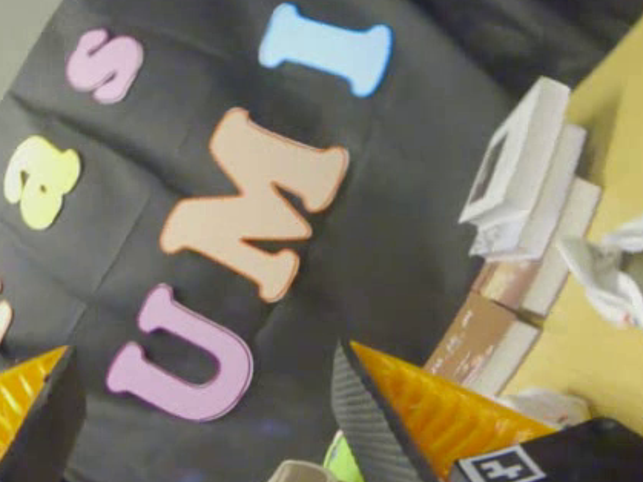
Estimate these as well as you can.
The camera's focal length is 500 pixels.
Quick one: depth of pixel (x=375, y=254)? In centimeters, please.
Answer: 103.8 centimeters.
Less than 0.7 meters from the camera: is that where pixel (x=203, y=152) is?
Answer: No.
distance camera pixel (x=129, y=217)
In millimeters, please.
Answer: 1111 millimeters.
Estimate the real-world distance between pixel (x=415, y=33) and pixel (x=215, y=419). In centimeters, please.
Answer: 107.1 centimeters.
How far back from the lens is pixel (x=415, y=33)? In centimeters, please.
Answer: 101.2 centimeters.
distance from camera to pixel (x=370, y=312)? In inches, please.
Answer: 40.6 inches.
